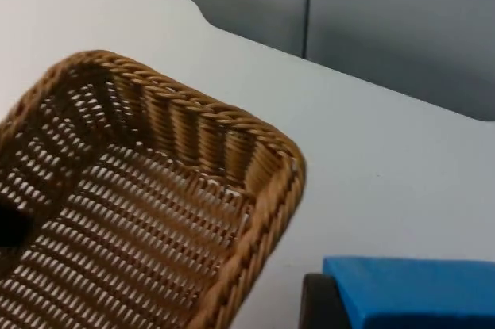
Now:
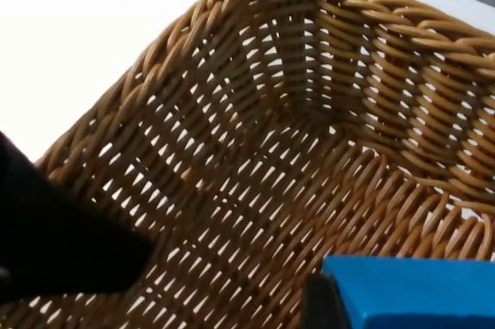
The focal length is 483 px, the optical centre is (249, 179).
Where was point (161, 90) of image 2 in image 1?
[23, 129]
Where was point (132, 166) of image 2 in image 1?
[11, 173]
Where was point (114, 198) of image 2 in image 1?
[3, 192]
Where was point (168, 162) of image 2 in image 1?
[34, 170]
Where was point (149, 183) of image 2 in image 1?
[25, 183]
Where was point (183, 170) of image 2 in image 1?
[46, 174]
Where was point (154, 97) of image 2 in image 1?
[19, 133]
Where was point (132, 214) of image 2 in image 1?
[15, 201]
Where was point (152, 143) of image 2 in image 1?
[22, 160]
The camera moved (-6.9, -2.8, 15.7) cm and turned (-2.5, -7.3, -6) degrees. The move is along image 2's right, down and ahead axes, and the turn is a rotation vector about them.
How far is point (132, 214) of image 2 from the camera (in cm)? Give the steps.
In image 1: (15, 201)
Lens distortion: small
Without the rotation = (15, 201) rotated by (2.5, 7.3, 6) degrees = (87, 159)
Disparity in y = 159 - 214 = -55 px
Pixels from centre = 159 - 179 = -20 px
Depth = (focal length * move down - pixels from centre * move ahead) / disparity = (483 * (-2.8) - (-20) * 15.7) / (-55) = (-1352.4 - (-314)) / (-55) = -1038.4 / (-55) = 18.9 cm
